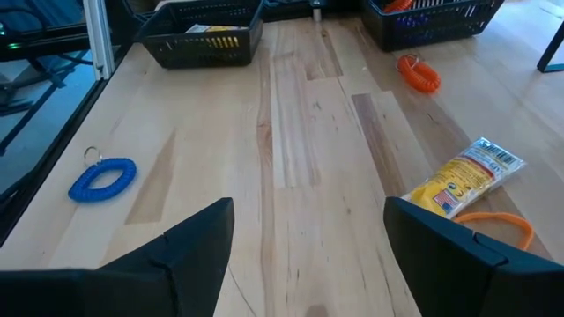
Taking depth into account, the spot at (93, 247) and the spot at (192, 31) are 30.1 centimetres apart.
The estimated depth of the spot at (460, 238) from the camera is 7.1 centimetres.
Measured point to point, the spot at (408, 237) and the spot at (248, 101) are 26.8 centimetres apart.
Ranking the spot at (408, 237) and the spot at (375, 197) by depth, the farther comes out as the spot at (375, 197).
